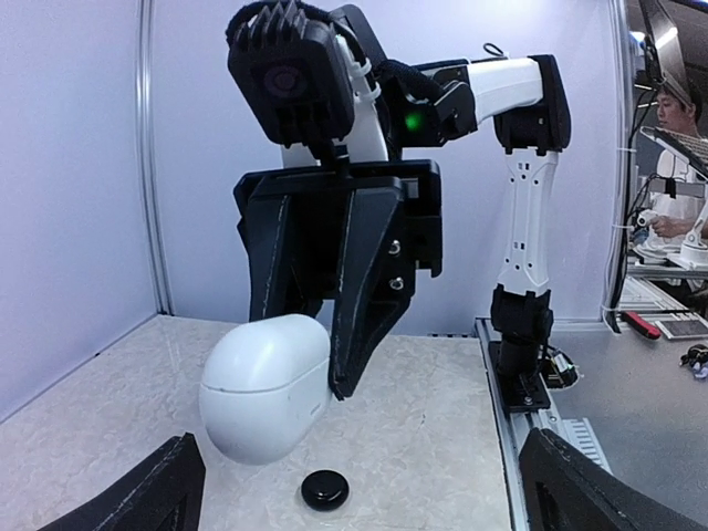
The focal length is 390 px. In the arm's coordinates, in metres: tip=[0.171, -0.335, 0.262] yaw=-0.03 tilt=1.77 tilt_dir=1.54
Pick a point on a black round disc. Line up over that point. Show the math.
Black round disc: pixel (325, 487)
Where the gripper would land: below the image
Gap right in the image ≈ -0.037 m
Gap up in the image ≈ 0.206 m
Image right, in the arm's axes = (cos(yaw), sin(yaw)) = (cos(-0.03), sin(-0.03)) = (1.000, -0.030)
Image up, in the arm's axes = (-sin(yaw), cos(yaw)) = (0.030, 1.000)
Move = gap right · image right + gap up · image up = -0.037 · (1.000, -0.030) + 0.206 · (0.030, 1.000) = (-0.031, 0.207) m
Goal = tip + move = (0.171, -0.335) + (-0.031, 0.207) = (0.140, -0.128) m
Length of the move = √((-0.031)² + 0.207²) = 0.209 m
Lined up already (within 0.02 m)? 0.209 ≥ 0.02, so no
